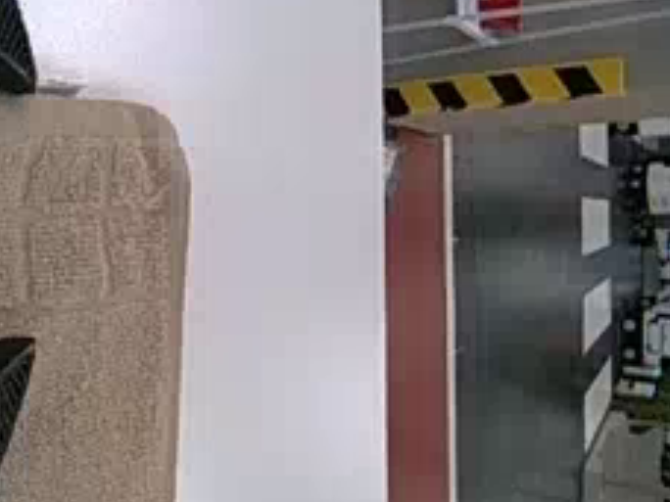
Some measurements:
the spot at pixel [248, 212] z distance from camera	301 millimeters.
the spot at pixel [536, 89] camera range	1910 millimeters.
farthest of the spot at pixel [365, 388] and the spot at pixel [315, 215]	The spot at pixel [365, 388].
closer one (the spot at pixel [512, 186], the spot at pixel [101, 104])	The spot at pixel [101, 104].
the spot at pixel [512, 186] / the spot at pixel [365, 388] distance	3887 millimeters.
